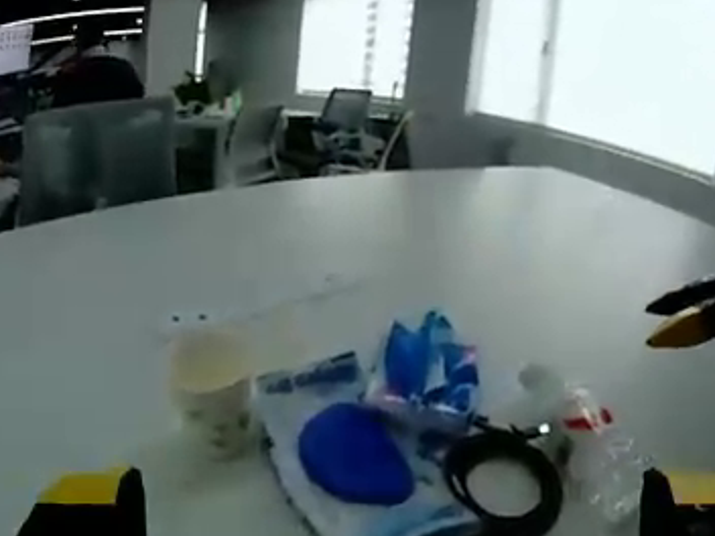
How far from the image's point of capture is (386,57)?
10.833 ft

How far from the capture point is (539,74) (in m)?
2.308

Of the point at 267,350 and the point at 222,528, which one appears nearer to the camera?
the point at 222,528

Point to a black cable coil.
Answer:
[504,484]

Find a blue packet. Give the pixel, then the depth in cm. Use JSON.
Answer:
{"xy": [425, 362], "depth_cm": 39.2}

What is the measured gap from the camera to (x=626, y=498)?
26.3 centimetres

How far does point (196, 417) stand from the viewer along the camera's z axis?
313mm

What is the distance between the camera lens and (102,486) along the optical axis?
8.5 centimetres

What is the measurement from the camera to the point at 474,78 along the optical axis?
104.85 inches

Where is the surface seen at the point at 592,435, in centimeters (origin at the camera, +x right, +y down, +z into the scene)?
(19.6, 14.6, 30.9)

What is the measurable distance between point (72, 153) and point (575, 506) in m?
1.258

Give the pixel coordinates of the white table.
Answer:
(49,346)

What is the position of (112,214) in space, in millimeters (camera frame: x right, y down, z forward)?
(-556, -117, 853)

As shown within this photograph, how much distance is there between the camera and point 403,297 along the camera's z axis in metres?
0.555

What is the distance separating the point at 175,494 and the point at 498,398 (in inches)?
12.00

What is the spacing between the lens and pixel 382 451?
0.332 meters

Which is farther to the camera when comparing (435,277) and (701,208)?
(701,208)

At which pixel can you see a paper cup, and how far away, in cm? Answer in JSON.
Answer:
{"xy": [214, 382], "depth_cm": 30.7}

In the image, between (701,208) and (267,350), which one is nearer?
(267,350)

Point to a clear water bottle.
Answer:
(588, 439)

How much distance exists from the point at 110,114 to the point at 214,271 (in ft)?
2.300

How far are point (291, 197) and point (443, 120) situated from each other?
7.726ft
